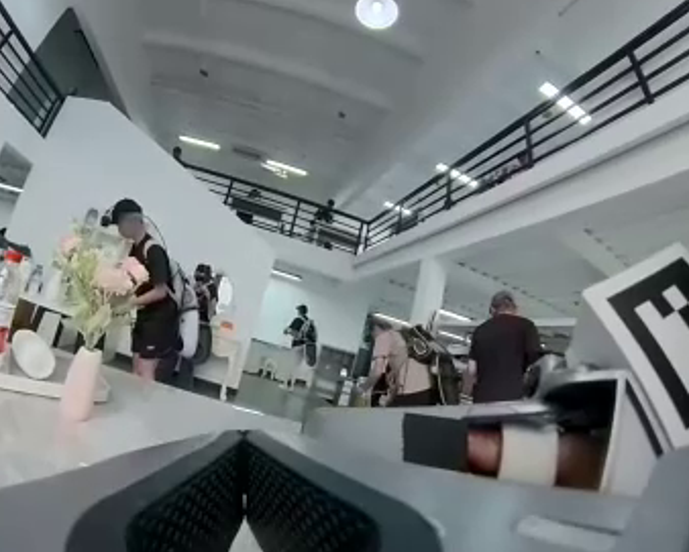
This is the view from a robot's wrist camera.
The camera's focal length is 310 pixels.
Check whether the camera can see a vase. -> Yes
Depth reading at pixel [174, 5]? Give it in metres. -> 3.99
